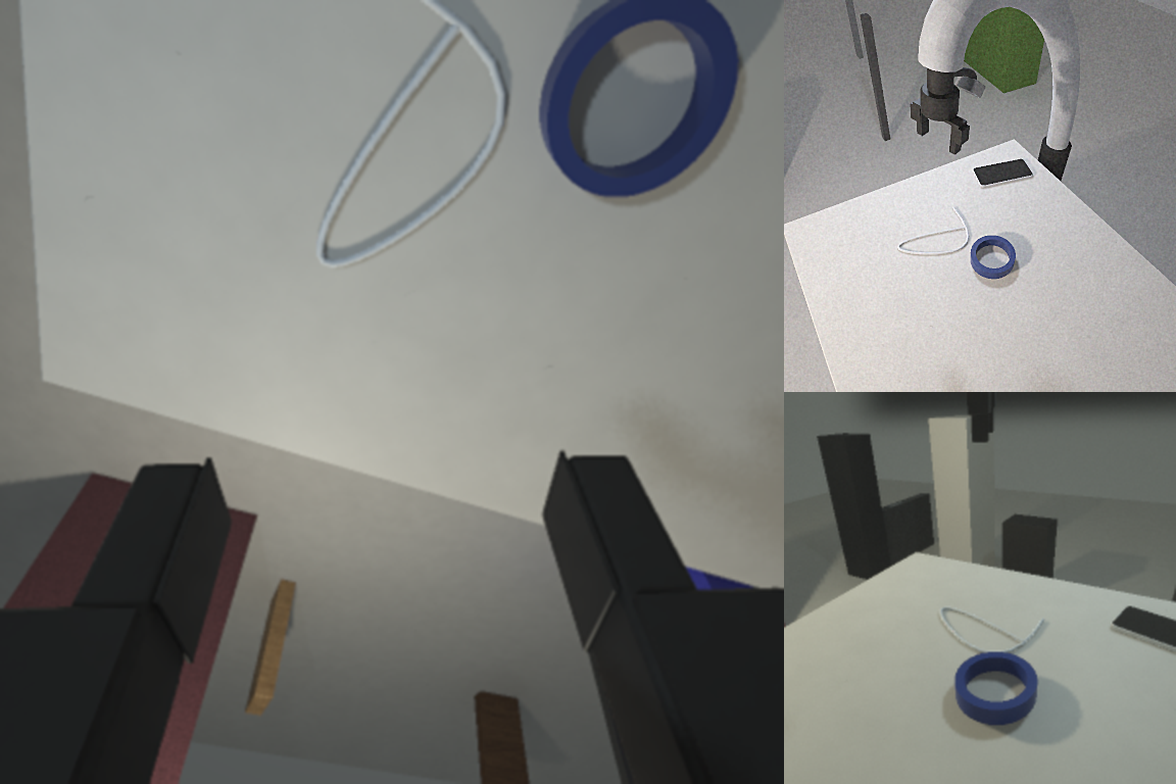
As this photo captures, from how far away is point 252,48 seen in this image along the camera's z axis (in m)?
0.288

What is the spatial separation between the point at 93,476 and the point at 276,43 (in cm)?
190.0

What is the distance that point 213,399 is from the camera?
1.498 ft

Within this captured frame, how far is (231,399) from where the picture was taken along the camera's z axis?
0.456 m

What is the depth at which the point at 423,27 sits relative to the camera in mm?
279

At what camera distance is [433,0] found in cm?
26.7

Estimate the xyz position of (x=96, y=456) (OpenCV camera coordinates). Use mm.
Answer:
(-1030, 226, 1783)

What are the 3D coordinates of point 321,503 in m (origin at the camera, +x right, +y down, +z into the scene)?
(-0.265, 0.419, 1.903)

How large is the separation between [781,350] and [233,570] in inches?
68.47

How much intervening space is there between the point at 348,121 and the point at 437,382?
21.2 centimetres

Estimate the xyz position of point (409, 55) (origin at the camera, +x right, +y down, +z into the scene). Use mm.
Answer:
(10, -190, 287)

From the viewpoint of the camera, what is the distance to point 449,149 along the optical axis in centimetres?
31.7

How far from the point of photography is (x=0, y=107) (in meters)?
1.093

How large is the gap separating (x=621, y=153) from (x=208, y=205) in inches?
10.65

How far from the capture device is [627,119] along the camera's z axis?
0.302 meters

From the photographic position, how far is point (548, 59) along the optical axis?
0.936 feet

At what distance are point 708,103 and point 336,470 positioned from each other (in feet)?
5.298
